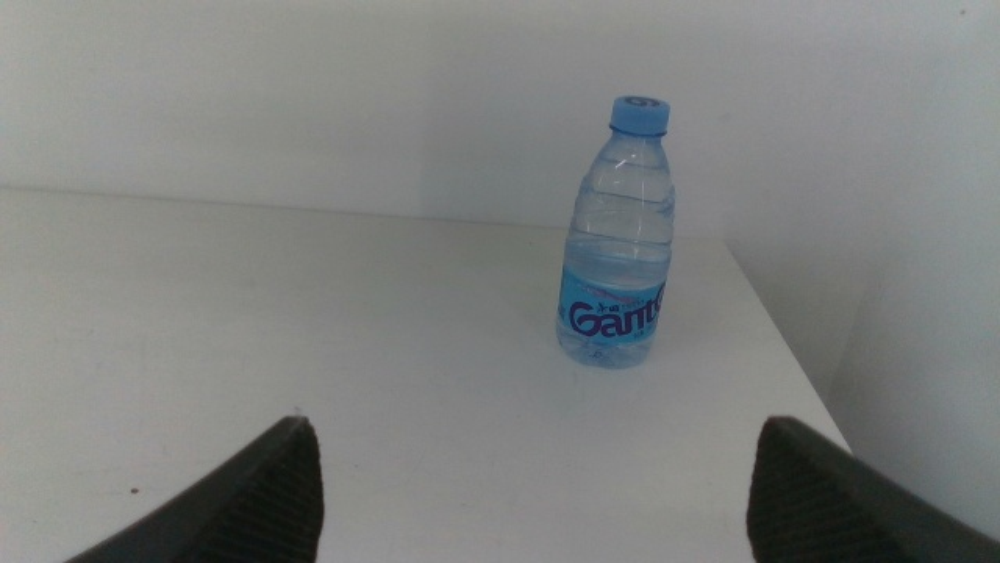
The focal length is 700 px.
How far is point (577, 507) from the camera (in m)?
0.340
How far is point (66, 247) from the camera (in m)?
0.539
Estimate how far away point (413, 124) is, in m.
0.593
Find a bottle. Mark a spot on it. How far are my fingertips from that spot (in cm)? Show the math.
Where the fingertips would meet: at (533, 476), depth ≈ 11.9 cm
Bottle: at (616, 255), depth ≈ 41.0 cm
Forward = object depth − fingertip depth = 41.0 − 11.9 = 29.1 cm
Right of the fingertips ≈ 6.6 cm
Down from the fingertips ≈ -4.9 cm
Total distance = √(forward² + right² + down²) = √(29.1² + 6.6² + (-4.9)²) = 30.2 cm
